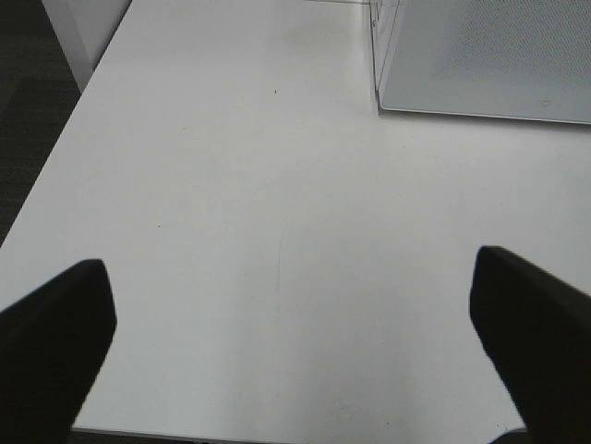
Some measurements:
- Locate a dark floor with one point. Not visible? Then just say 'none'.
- <23, 101>
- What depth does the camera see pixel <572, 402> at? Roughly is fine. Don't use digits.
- eighty-five millimetres
